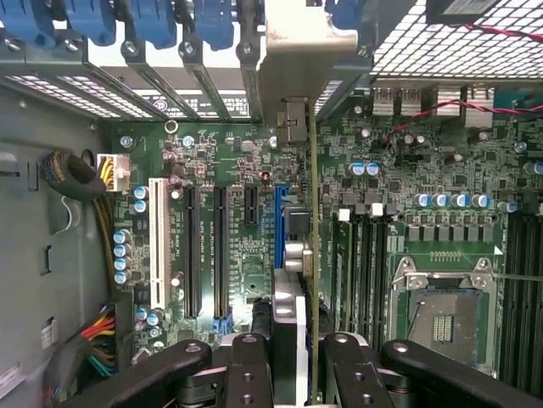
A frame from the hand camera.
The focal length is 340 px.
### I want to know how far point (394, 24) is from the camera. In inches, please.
4.9 in or so.

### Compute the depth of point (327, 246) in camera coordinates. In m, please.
Roughly 0.231 m.

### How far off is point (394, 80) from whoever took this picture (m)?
0.192 m or so.

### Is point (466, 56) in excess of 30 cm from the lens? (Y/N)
N

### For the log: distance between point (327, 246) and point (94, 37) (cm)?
I get 17.6 cm.

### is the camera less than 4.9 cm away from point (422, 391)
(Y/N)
N

